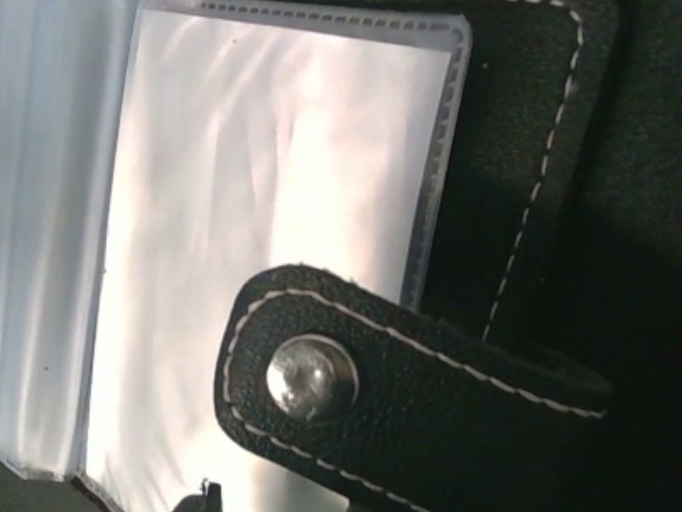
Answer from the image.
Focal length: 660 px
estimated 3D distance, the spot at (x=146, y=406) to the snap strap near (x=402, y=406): 66 mm
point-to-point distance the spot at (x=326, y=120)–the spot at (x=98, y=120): 45 mm
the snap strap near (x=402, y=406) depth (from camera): 65 mm
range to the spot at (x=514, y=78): 85 mm
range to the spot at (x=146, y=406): 115 mm
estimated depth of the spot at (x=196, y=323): 107 mm
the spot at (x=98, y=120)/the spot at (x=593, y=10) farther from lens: the spot at (x=98, y=120)
